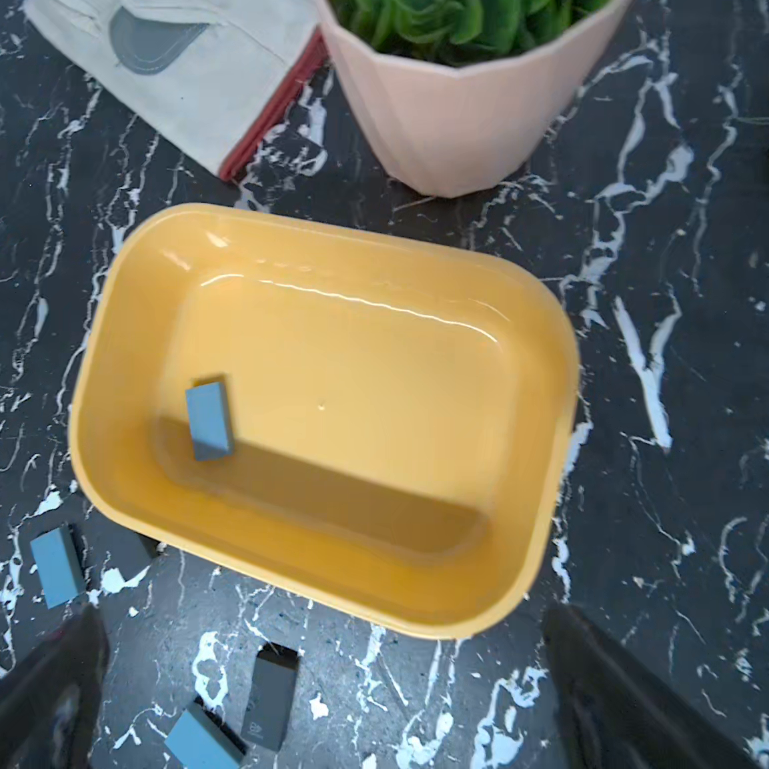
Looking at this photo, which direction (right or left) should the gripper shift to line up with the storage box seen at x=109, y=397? left
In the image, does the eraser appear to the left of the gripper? Yes
